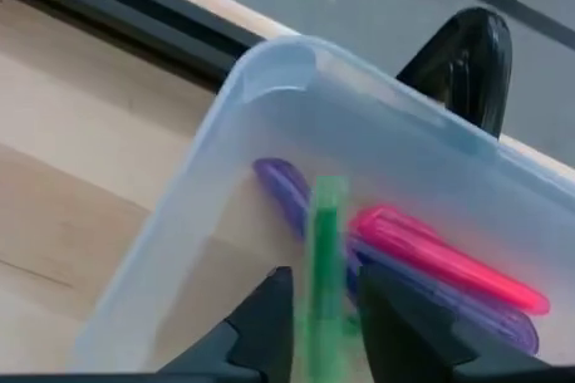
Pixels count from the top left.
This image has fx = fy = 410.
(1) If pixels are streamed from the bottom row upward, does the purple marker at x=296, y=195 arrive before the pink marker at x=446, y=266? Answer in JSON.
Solution: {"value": "no"}
(2) Told to pick the object farther right in the photo, which should the robot choose: the purple marker at x=296, y=195 or the pink marker at x=446, y=266? Answer in JSON.
Solution: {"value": "the pink marker"}
(3) If the picture were mirrored top-to-bottom, would the green marker at x=327, y=308 then sit nearer the bottom edge than the purple marker at x=296, y=195? Answer in JSON.
Solution: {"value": "no"}
